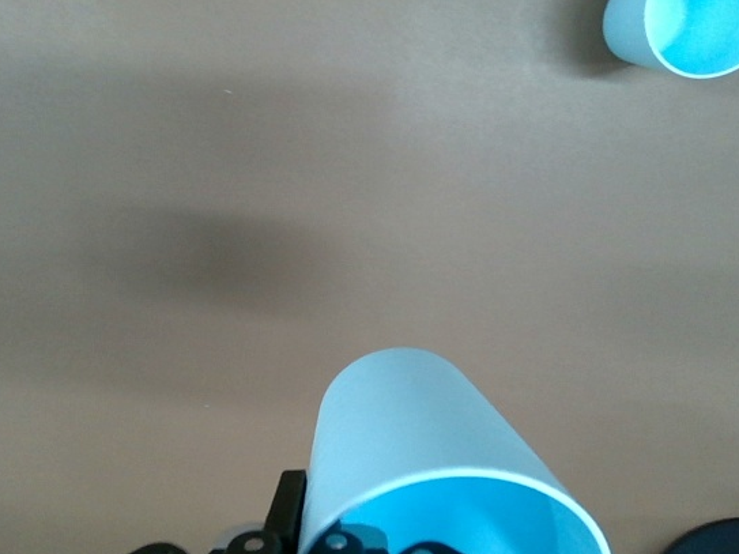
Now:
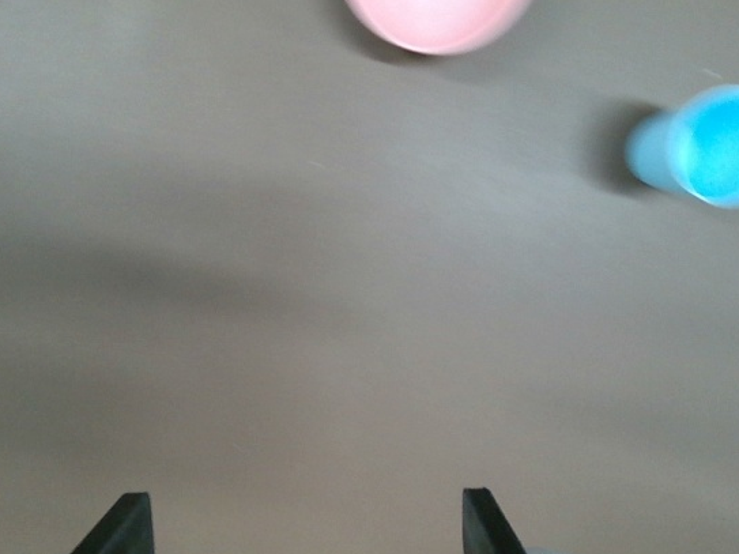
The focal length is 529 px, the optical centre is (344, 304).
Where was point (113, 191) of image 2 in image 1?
[21, 154]
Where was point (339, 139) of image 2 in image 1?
[256, 57]
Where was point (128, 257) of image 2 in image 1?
[55, 225]
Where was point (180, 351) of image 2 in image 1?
[132, 317]
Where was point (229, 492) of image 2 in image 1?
[212, 448]
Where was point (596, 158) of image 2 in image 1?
[567, 37]
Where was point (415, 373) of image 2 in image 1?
[383, 312]
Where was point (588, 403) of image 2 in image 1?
[579, 324]
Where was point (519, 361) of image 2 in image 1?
[496, 287]
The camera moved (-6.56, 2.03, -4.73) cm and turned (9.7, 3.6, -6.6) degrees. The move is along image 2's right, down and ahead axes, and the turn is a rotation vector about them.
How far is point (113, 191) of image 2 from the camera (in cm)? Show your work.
Same point in image 1: (21, 154)
Lens distortion: small
With the camera's turn undone = (21, 154) rotated by (-9.7, -3.6, 6.6) degrees = (2, 205)
Disparity in x = 2 - 113 = -111 px
Pixels from centre = 2 - 344 = -342 px
Depth = (focal length · move right - pixels from centre · move ahead) / disparity = (529 · (-6.56) - (-342) · (-4.73)) / (-111) = (-3470.24 - 1617.66) / (-111) = -5087.9 / (-111) = 45.8 cm
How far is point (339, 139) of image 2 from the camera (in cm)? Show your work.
Same point in image 1: (256, 57)
Lens distortion: small
With the camera's turn undone = (256, 57) rotated by (-9.7, -3.6, 6.6) degrees = (251, 147)
Disparity in x = 251 - 339 = -88 px
Pixels from centre = 251 - 344 = -93 px
Depth = (focal length · move right - pixels from centre · move ahead) / disparity = (529 · (-6.56) - (-93) · (-4.73)) / (-88) = (-3470.24 - 439.89) / (-88) = -3910.13 / (-88) = 44.4 cm
